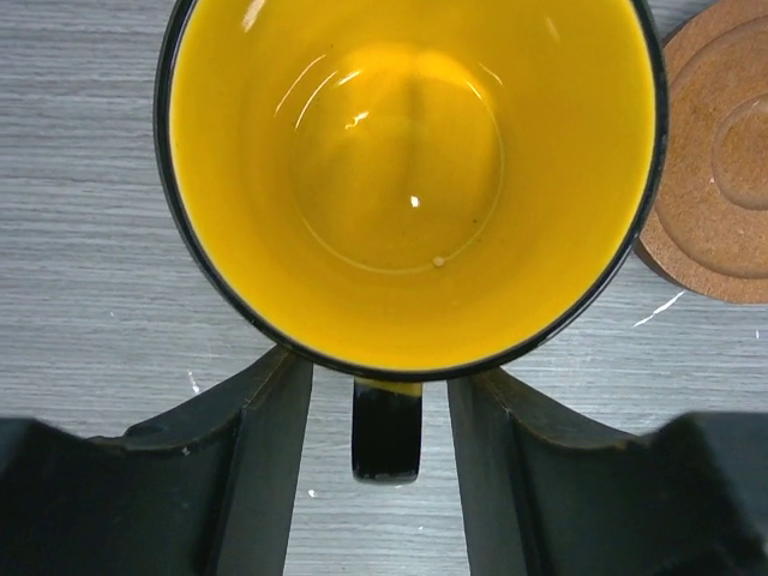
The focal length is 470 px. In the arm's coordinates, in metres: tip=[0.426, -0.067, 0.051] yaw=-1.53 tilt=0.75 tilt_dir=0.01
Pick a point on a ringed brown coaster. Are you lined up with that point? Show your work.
Ringed brown coaster: pixel (705, 234)
Going straight down, the gripper lands at: (377, 343)
Gap right in the image ≈ 0.119 m
Gap up in the image ≈ 0.035 m
Image right, in the arm's axes = (cos(yaw), sin(yaw)) = (cos(-1.53), sin(-1.53)) = (0.041, -0.999)
Image up, in the arm's axes = (-sin(yaw), cos(yaw)) = (0.999, 0.041)
Move = gap right × image right + gap up × image up = 0.119 × (0.041, -0.999) + 0.035 × (0.999, 0.041) = (0.040, -0.117) m
New position = tip + move = (0.426, -0.067) + (0.040, -0.117) = (0.466, -0.184) m
Length of the move = √(0.040² + (-0.117)²) = 0.124 m
Lined up (within 0.02 m)? 0.124 ≥ 0.02, so no
